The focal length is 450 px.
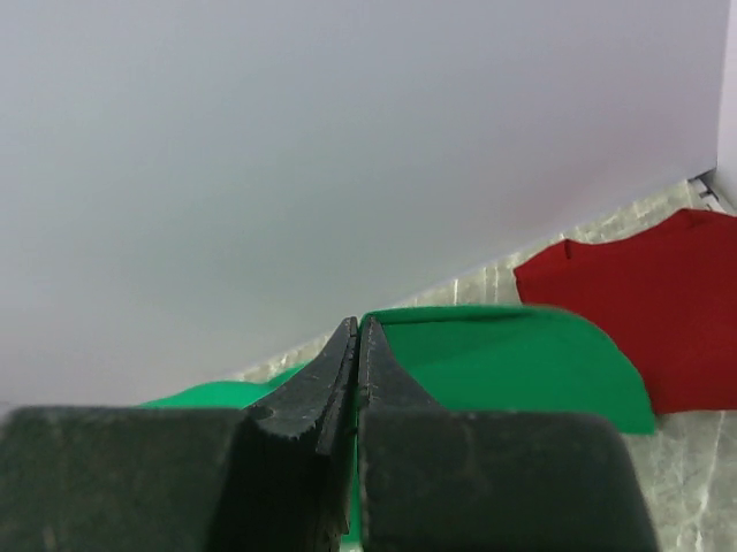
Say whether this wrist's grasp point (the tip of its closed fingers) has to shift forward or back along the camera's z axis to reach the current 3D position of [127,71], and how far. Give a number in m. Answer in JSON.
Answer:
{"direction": "forward", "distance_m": 0.222}

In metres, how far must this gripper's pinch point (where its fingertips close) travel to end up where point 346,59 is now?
0.316

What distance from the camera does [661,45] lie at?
42.1 cm

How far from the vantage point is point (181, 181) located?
0.472 meters

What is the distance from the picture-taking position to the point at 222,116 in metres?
0.419

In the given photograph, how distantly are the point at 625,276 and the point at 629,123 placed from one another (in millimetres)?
177

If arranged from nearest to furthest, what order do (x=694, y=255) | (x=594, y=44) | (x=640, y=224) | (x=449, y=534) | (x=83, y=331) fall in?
(x=449, y=534) → (x=594, y=44) → (x=694, y=255) → (x=640, y=224) → (x=83, y=331)

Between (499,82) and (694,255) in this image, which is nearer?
(499,82)

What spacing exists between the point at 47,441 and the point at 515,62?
460mm

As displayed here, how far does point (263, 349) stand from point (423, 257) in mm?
342

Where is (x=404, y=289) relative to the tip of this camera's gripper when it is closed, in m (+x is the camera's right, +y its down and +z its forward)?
(0.047, 0.005, 0.549)

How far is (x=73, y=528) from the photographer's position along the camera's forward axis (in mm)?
29

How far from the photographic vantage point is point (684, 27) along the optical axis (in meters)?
0.409

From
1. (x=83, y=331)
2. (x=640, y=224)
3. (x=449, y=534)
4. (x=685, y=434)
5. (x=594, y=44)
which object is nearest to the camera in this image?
(x=449, y=534)

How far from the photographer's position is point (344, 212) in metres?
0.545

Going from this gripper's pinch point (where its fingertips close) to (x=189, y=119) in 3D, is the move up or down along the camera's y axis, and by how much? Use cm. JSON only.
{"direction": "up", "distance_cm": 16.1}

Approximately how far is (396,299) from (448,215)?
0.191 metres

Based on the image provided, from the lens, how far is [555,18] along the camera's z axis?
386mm

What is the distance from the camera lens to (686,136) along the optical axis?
0.520 meters

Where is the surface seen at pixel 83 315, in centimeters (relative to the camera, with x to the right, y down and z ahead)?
(-42.3, 6.0, 64.4)

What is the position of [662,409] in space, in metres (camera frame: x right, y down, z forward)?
(0.298, 0.143, 0.468)

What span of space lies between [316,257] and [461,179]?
0.214m

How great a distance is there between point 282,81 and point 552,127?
0.933 feet

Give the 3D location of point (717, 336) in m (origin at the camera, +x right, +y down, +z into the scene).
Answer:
(0.351, 0.065, 0.462)

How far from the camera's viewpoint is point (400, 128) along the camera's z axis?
45.8cm

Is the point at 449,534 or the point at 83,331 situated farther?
the point at 83,331

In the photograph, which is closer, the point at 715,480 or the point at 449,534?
the point at 449,534
